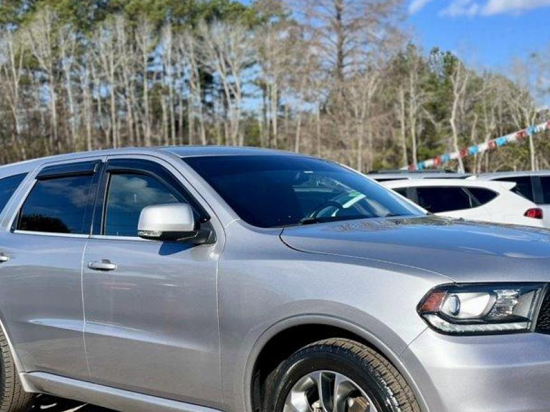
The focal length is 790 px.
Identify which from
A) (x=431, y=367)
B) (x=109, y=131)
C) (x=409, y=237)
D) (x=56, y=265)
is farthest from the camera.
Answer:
(x=109, y=131)

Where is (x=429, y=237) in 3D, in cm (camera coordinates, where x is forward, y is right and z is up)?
(366, 72, -15)

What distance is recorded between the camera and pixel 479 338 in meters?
3.09

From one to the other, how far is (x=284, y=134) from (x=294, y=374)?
192ft

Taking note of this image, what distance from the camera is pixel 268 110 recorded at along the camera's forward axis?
6825 cm

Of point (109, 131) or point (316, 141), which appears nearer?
point (316, 141)

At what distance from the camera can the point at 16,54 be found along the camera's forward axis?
67.8 metres

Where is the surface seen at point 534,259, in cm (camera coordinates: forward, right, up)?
(331, 110, -23)

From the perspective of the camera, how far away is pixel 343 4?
4288 centimetres

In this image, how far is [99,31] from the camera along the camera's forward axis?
225 feet

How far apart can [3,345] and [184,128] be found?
228ft

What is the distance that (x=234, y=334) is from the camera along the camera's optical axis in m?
3.77

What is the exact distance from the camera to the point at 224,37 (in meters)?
67.1

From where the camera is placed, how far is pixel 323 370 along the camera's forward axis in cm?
343

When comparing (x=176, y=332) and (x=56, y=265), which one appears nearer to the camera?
(x=176, y=332)

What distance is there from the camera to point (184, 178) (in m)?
4.37

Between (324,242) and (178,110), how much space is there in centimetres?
6992

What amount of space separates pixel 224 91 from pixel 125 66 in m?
8.76

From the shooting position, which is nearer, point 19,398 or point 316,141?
point 19,398

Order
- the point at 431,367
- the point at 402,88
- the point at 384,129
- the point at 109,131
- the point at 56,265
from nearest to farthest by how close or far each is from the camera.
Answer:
the point at 431,367
the point at 56,265
the point at 384,129
the point at 402,88
the point at 109,131

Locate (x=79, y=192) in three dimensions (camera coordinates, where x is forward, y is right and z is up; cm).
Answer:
(500, -122, 9)

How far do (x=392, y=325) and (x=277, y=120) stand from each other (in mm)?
63381

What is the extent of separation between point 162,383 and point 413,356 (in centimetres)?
159
